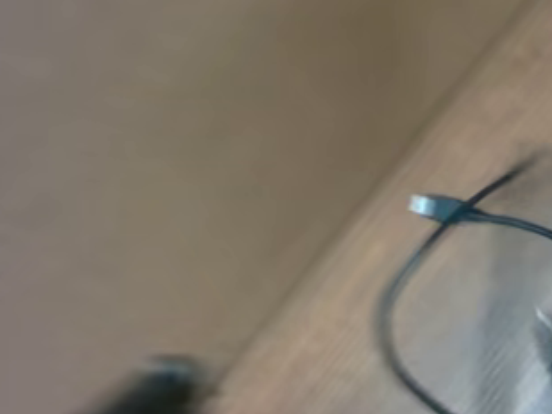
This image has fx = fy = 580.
1. Out of point x=97, y=159 and point x=304, y=125, which one is the farther away?
point x=304, y=125
2. Find the real distance, not the image one, between point x=545, y=8 and point x=542, y=11. Answer in cm.
about 0.4cm
3. How much distance separates the camera from point x=545, y=8? Answer in cm.
about 37.1cm
4. how far away is point x=97, y=282 from the camera in this shot
Answer in cm.
about 33.0cm
